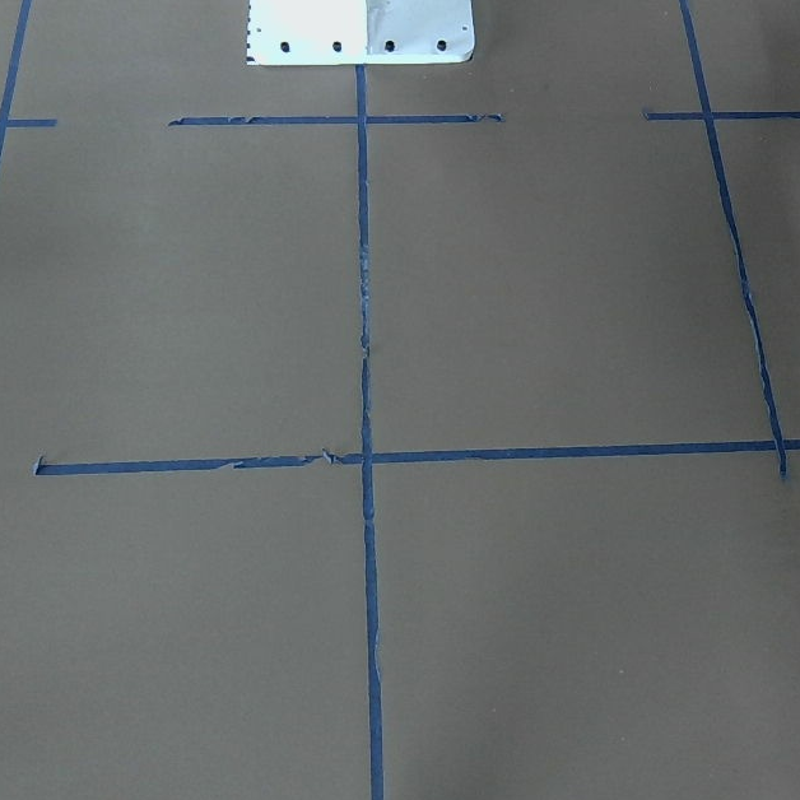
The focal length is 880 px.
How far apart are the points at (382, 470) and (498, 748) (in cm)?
25.9
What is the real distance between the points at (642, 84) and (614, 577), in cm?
57.8
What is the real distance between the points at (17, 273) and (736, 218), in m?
0.764
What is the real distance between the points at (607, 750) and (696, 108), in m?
0.698
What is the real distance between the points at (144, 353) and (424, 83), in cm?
44.5
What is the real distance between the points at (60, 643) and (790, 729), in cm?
62.9
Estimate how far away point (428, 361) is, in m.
0.880
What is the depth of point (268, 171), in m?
0.965
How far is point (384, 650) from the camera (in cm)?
76.5
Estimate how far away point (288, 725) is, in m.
0.736
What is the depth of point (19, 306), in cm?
88.2
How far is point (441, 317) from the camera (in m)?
0.902
